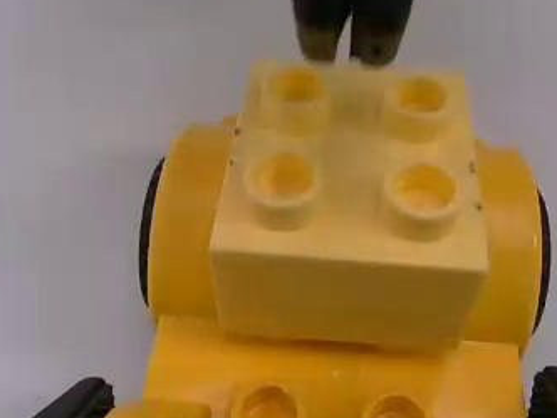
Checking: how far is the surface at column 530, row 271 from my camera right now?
3.6 in
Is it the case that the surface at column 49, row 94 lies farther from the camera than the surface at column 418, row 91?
Yes
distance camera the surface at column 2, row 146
5.6 in
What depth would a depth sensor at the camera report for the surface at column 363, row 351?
3.5 in
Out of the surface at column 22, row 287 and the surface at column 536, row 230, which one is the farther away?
The surface at column 22, row 287
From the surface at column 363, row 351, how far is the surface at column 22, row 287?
2.6 in
